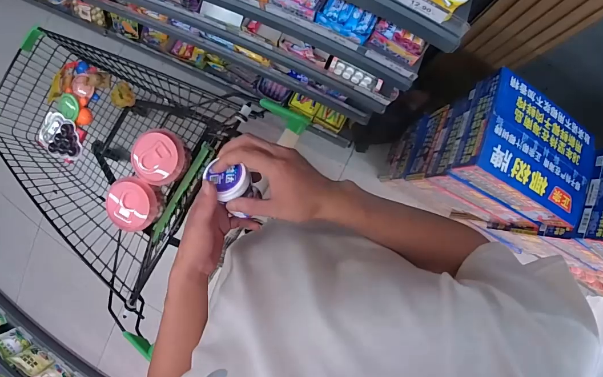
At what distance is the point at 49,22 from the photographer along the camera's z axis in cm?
129.9

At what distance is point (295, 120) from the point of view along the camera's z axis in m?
0.572

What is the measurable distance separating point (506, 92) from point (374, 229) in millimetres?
445

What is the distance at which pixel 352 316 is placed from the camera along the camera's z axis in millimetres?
259

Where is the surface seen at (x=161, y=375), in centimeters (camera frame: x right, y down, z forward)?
(-17.3, 25.0, 38.7)

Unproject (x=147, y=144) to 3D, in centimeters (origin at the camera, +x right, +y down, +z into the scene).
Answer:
(-40.9, -11.2, 87.0)

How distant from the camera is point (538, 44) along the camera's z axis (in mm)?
696

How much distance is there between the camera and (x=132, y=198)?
863 millimetres

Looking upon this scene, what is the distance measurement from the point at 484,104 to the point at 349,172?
0.878 m

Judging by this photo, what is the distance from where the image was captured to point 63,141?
90.8cm

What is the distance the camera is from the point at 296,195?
1.268ft

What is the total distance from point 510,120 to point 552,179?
6.61 inches

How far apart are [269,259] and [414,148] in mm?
729

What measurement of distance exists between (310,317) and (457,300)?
0.386 ft

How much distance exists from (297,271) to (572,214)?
0.656 m

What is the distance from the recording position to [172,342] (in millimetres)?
398

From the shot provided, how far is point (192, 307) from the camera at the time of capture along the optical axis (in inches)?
16.16

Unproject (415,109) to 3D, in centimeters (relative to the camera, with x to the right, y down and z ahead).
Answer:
(36.1, -23.8, 104.1)
